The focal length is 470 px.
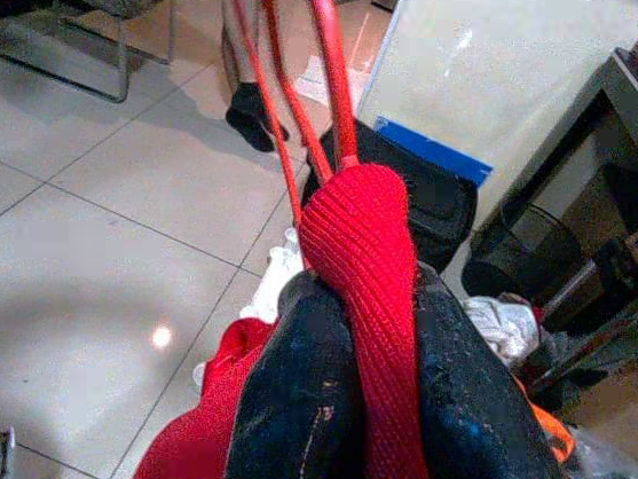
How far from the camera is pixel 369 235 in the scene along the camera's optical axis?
0.221ft

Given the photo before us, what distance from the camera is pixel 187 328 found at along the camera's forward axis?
3.343 ft

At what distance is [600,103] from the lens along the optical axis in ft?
3.700

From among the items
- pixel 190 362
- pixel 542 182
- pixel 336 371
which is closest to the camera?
pixel 336 371

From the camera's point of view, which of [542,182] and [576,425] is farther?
[542,182]

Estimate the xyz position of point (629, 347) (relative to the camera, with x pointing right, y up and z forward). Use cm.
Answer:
(52.8, -18.4, 77.5)

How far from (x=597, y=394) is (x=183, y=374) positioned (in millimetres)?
820

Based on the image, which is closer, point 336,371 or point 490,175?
point 336,371

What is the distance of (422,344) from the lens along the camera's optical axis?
0.062 meters

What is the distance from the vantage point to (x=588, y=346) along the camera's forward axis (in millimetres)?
798

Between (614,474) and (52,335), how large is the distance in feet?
3.709

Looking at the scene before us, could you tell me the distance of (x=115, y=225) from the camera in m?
1.175

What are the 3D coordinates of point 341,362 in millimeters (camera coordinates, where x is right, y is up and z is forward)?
(3, -16, 62)

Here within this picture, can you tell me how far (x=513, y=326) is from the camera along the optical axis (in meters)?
1.027

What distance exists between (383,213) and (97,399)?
3.150ft

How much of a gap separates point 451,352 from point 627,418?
100.4cm

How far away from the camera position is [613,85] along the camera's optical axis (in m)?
0.999

